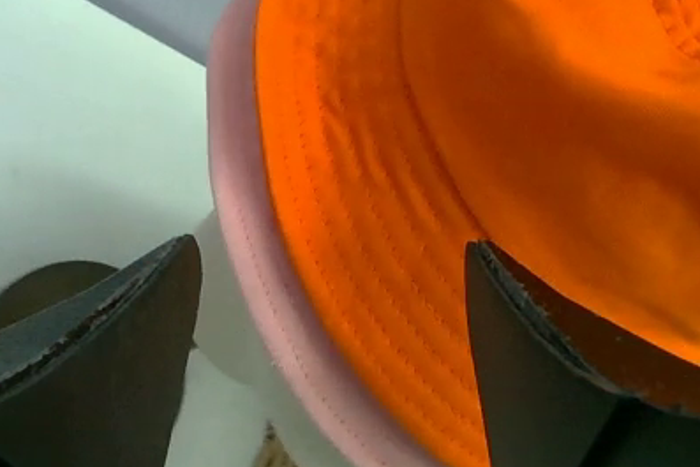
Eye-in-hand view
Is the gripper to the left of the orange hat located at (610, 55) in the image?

Yes

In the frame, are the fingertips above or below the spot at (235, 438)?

Above

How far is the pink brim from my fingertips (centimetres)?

Approximately 7.5 cm

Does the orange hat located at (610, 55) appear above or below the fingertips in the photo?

Above

